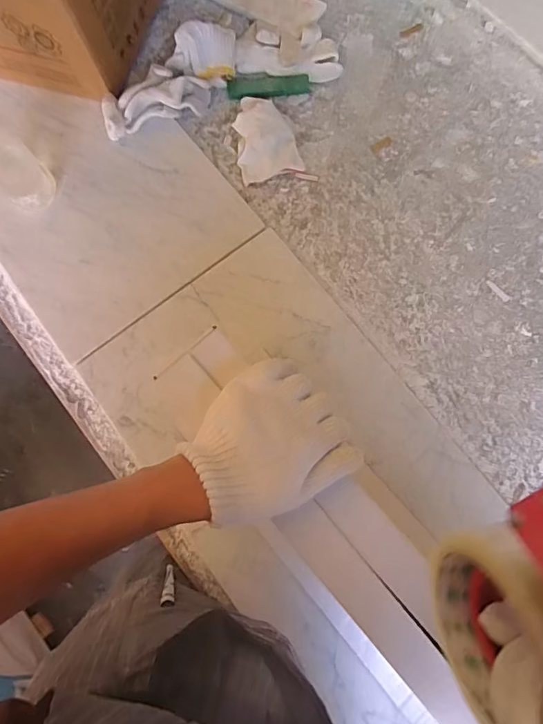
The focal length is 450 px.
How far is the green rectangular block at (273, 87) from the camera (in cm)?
62.0
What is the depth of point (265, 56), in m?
0.581
